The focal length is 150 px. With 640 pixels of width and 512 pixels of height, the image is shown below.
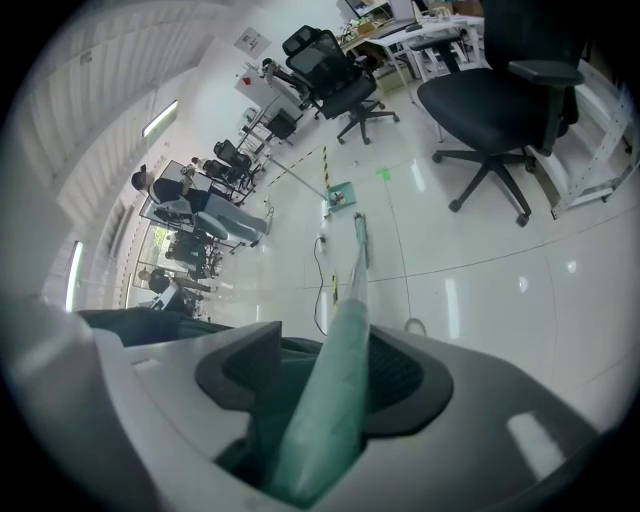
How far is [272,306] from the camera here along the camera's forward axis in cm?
150.5

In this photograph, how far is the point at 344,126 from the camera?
61.76 inches

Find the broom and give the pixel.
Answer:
(338,389)

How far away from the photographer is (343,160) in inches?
54.79

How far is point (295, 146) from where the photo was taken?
2294mm

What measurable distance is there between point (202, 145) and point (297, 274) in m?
4.545

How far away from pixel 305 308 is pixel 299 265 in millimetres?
396

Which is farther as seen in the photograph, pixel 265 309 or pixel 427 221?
pixel 265 309

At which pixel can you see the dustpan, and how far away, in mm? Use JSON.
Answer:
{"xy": [340, 196], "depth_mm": 1254}

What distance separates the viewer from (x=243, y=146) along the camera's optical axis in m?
3.217

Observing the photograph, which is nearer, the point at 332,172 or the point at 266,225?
the point at 332,172

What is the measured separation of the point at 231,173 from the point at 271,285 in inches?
119.95

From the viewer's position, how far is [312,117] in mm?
2315

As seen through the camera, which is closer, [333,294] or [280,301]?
[333,294]

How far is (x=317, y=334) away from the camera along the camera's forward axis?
1069 millimetres

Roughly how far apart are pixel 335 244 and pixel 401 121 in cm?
132.6

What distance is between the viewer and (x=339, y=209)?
1.238m

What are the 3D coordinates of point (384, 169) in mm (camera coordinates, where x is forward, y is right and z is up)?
(1057, 492, 658)

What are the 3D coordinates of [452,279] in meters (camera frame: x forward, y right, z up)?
(0.631, 0.672, -0.139)
